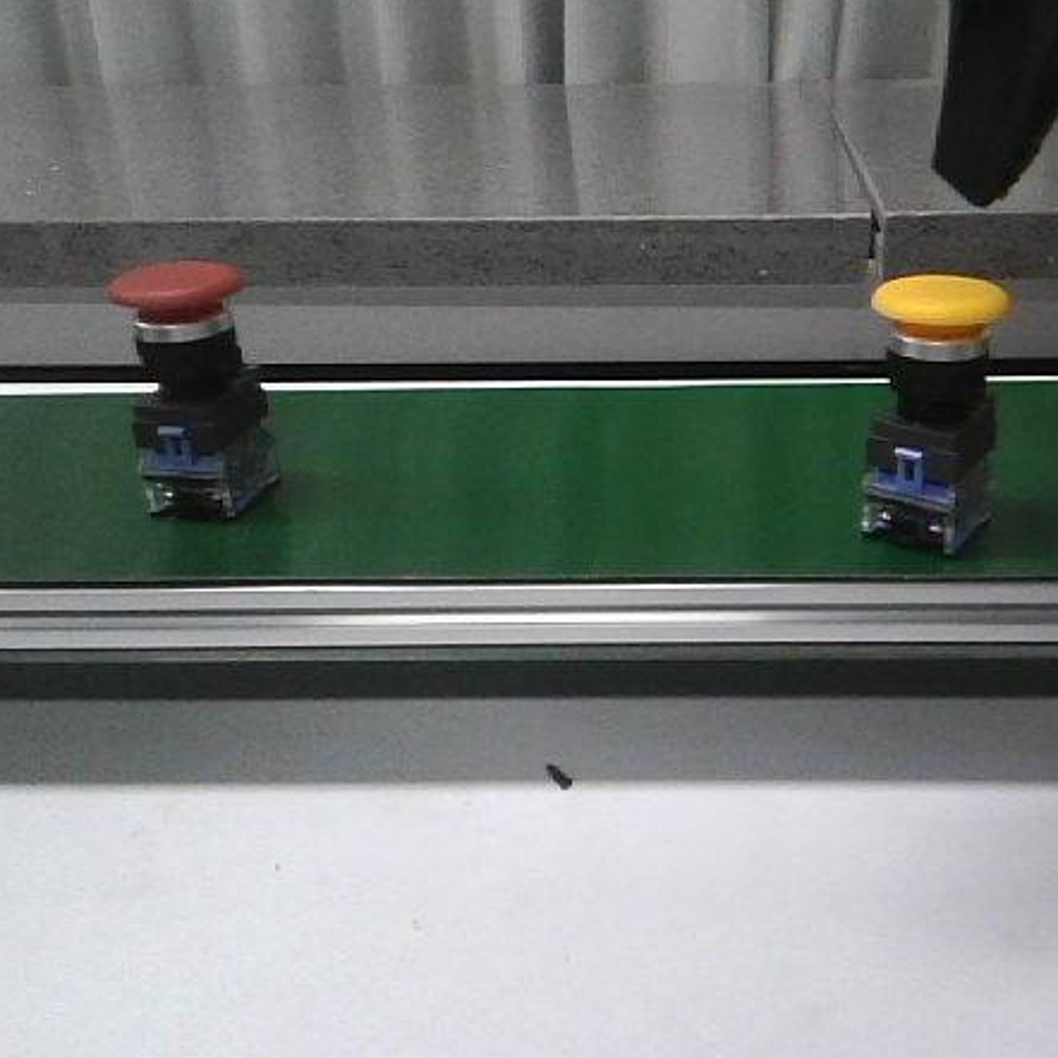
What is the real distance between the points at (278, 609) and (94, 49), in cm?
121.8
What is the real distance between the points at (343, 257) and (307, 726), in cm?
34.5
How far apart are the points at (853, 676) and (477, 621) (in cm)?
13.7
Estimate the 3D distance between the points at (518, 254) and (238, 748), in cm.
34.7
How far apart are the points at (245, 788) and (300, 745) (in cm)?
2.4
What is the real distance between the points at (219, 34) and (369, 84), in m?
0.18
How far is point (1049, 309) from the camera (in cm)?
67.4
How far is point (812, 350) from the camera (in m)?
0.69
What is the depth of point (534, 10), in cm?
123.3
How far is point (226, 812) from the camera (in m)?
0.35
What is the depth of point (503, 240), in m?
0.65
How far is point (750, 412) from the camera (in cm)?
44.9
